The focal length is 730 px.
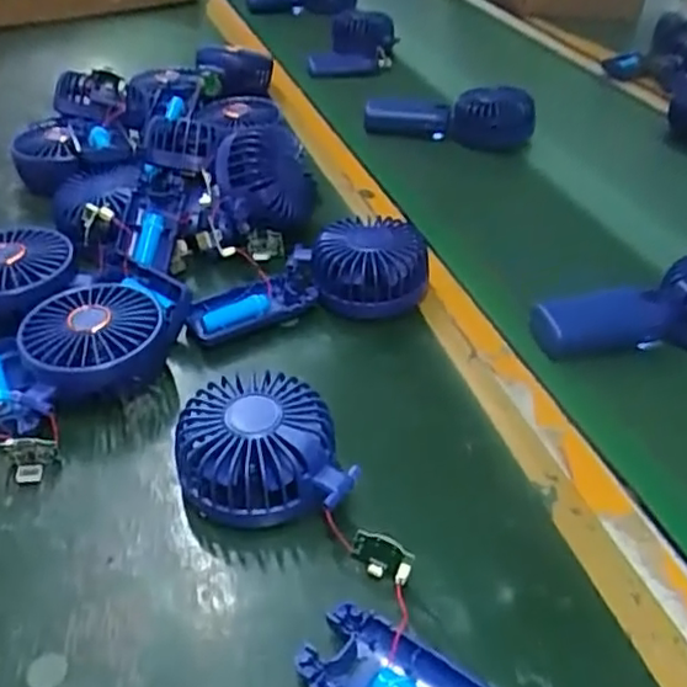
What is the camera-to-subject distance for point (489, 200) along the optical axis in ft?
2.836

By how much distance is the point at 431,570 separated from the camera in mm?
366

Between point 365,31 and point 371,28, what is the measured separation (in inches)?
0.42

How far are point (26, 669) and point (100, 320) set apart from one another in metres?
0.206

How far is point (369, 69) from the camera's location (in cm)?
99.8

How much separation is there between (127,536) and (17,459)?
8.6cm

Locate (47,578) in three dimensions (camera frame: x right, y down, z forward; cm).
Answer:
(-14.6, 11.6, 36.1)

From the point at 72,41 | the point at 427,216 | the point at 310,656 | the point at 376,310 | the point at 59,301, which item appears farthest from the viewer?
the point at 72,41

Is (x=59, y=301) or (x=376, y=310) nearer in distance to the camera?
(x=59, y=301)

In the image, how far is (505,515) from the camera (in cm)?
39.3

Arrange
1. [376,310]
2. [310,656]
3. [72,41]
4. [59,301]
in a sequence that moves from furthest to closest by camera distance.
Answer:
1. [72,41]
2. [376,310]
3. [59,301]
4. [310,656]

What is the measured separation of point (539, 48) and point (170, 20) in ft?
1.850

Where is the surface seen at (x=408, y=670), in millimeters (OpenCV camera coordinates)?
(28, 143, 321)

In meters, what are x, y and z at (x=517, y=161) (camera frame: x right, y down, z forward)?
(0.196, -0.204, 0.823)

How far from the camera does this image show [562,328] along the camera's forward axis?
1.664 feet

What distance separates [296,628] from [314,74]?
75.1 cm

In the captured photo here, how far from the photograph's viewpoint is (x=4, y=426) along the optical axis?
0.432 m

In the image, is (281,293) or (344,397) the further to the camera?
(281,293)

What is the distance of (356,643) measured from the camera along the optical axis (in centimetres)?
33.0

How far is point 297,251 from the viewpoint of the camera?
0.561 meters

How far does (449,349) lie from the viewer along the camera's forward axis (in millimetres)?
508

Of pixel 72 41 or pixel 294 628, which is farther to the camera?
pixel 72 41

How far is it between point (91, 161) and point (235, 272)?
0.541ft
